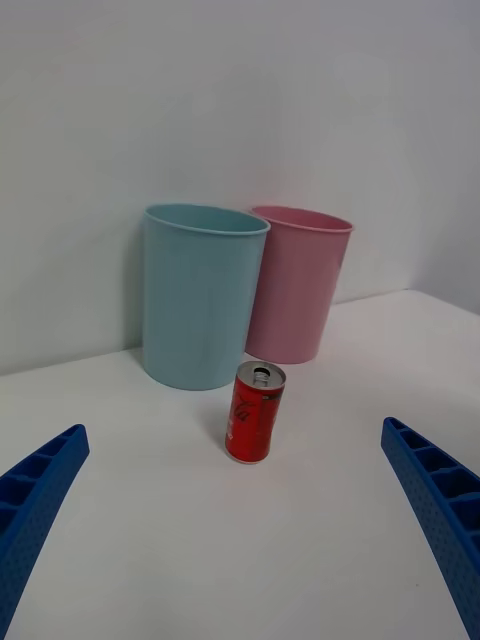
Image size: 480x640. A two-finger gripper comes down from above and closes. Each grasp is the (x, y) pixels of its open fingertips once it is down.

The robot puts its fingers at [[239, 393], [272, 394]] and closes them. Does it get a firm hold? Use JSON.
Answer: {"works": false, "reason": "too_narrow"}

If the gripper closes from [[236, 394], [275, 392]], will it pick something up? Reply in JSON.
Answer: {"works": false, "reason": "too_narrow"}

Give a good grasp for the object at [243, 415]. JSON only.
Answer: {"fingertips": [[224, 392], [291, 403]]}

